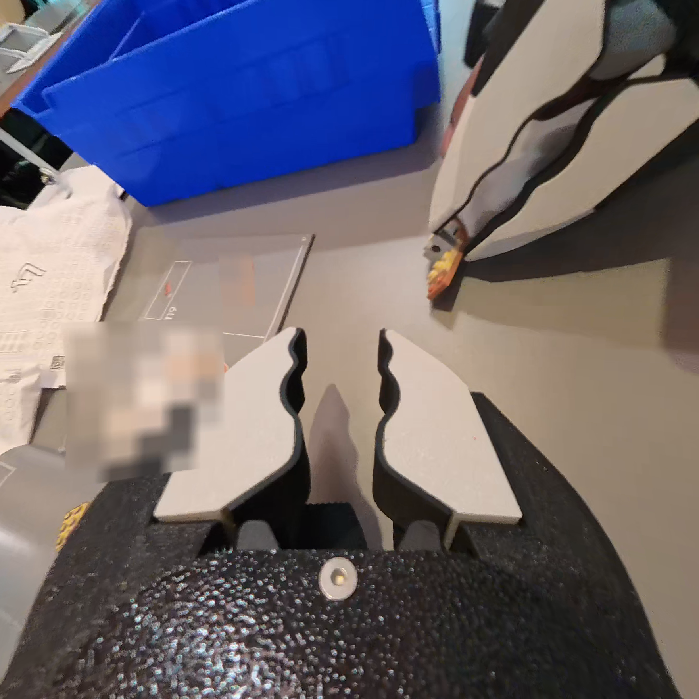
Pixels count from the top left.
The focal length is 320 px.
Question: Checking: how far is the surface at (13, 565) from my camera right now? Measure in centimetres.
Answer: Measured from the camera, the surface at (13, 565) is 14.0 centimetres away.

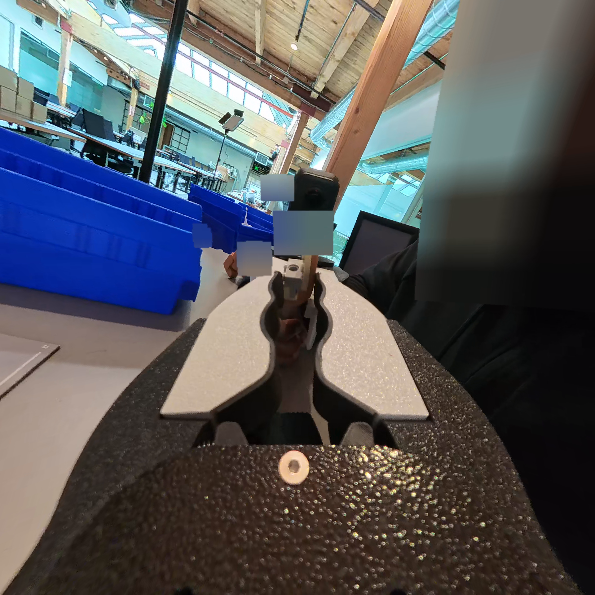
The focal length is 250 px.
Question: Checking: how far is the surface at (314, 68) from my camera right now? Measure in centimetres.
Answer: Measured from the camera, the surface at (314, 68) is 469.8 centimetres away.

